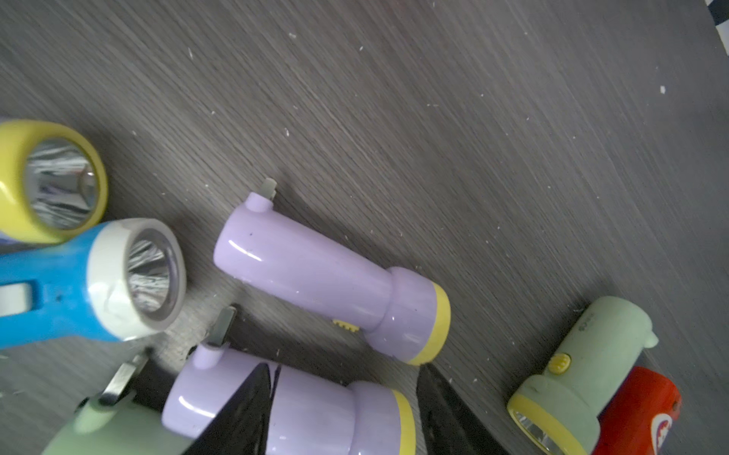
how far do the fingers have to go forward to get to the red flashlight near x=639, y=416
I need it in centimeters. No need to be exact. Answer: 5
teleop check: sideways distance from claw to the red flashlight near x=639, y=416? I need it in centimeters. No need to be exact. Count left as positive. Answer: -22
